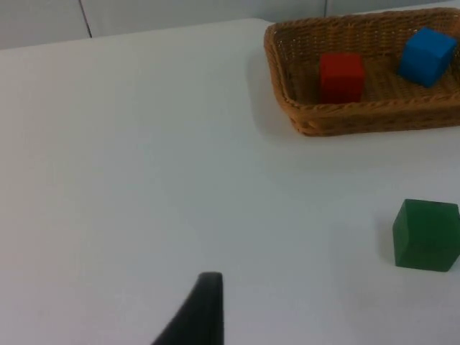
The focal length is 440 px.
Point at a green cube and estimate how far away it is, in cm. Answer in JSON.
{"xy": [425, 234], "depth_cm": 40.7}
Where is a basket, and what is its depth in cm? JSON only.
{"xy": [359, 114], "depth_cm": 49.5}
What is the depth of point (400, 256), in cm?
42.6
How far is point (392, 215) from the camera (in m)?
0.48
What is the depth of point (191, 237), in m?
0.47
